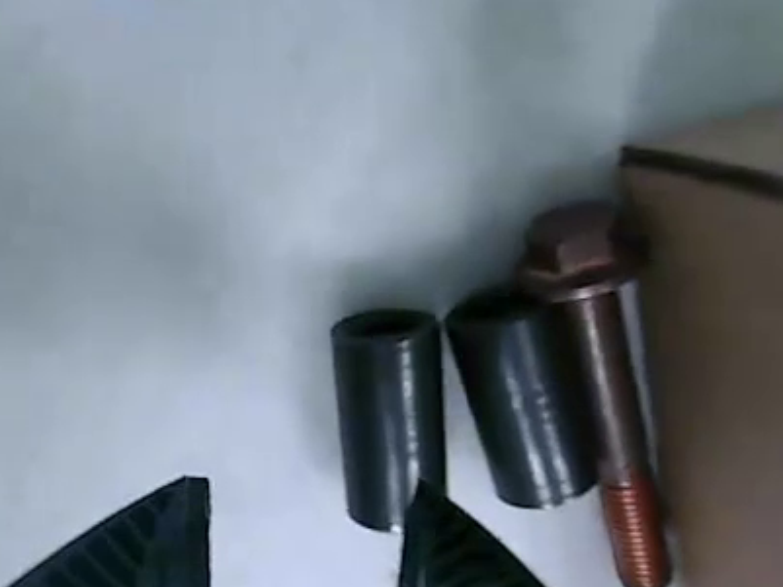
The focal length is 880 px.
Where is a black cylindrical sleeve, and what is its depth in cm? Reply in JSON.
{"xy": [520, 394], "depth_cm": 14.3}
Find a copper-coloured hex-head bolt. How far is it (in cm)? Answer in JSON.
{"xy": [594, 387], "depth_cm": 14.4}
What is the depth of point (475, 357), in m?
0.143
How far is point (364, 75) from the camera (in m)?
0.134
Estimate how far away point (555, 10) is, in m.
0.133
